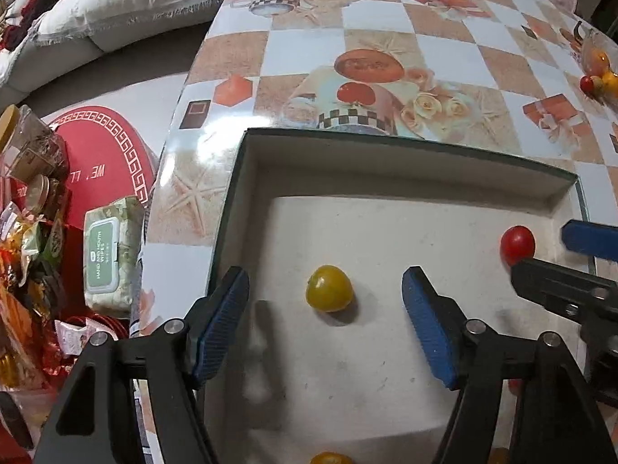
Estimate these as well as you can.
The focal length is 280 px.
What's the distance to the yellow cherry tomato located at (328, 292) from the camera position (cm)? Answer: The camera is 11.8 cm from the yellow cherry tomato located at (328, 292).
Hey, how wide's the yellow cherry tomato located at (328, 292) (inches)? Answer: Around 0.9 in across.
